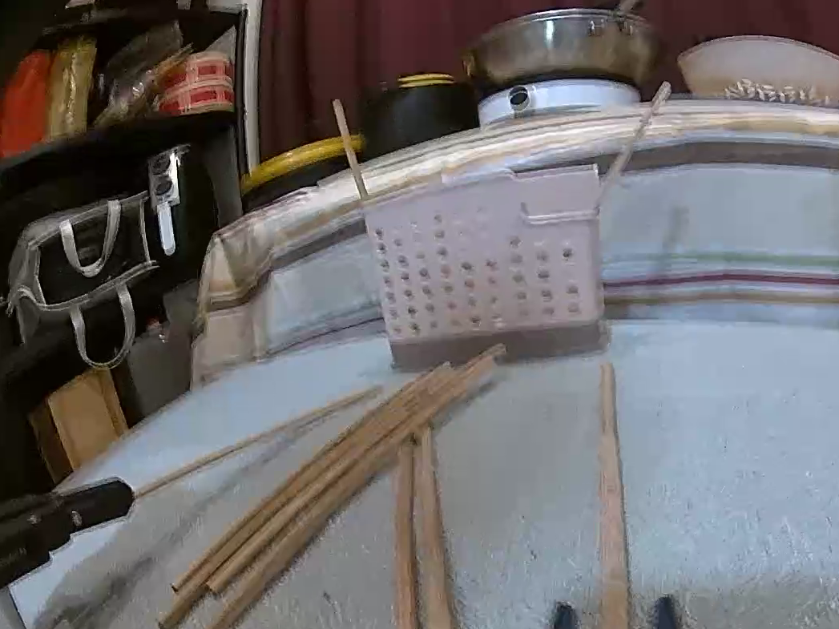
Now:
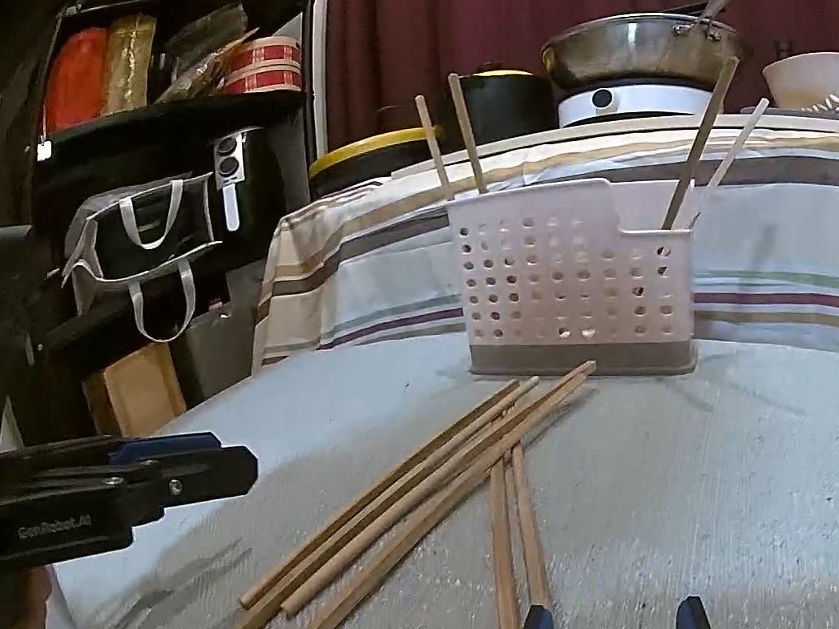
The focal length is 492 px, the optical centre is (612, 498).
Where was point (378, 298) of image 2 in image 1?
[308, 307]
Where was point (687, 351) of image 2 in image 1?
[596, 331]
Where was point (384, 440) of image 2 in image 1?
[307, 435]
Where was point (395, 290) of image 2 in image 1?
[324, 298]
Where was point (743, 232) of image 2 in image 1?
[653, 217]
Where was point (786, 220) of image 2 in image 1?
[696, 202]
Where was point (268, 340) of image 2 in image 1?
[205, 358]
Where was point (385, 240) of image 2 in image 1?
[312, 249]
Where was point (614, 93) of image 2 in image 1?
[530, 91]
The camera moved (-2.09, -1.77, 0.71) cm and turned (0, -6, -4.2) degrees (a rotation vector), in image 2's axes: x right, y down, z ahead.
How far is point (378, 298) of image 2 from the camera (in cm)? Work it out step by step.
In image 1: (308, 307)
Lens distortion: too large to triangulate
Estimated depth ~ 64.4 cm
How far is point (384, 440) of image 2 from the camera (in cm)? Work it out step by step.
In image 1: (307, 435)
Lens distortion: too large to triangulate
Estimated depth ~ 29.0 cm
